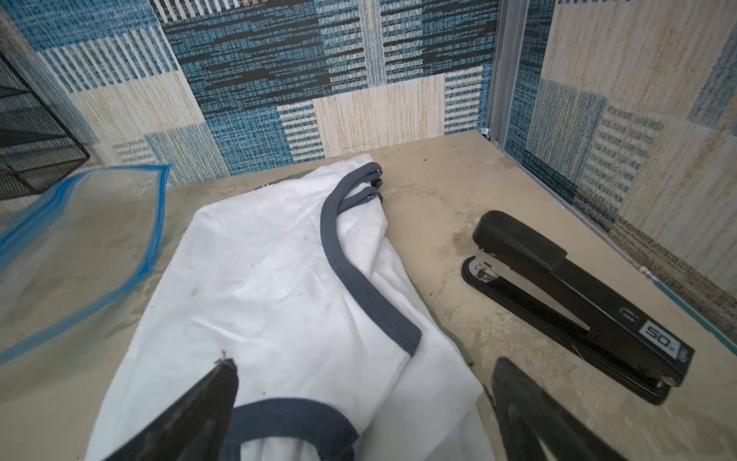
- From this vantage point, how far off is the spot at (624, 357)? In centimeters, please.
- 17.6 centimeters
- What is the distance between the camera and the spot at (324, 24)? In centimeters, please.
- 43.3 centimeters
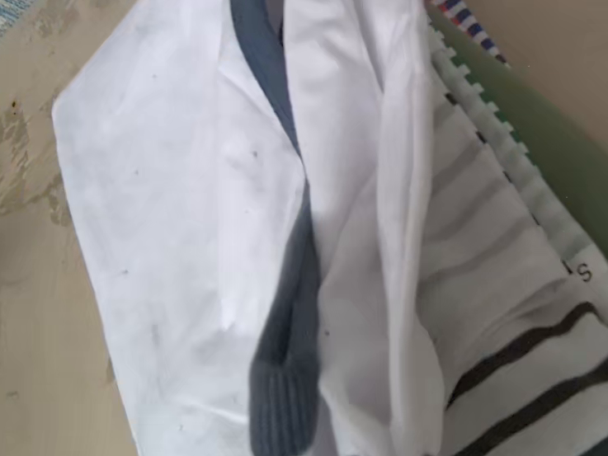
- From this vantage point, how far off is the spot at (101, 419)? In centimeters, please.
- 39.7 centimeters
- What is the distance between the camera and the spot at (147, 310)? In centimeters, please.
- 28.4 centimeters
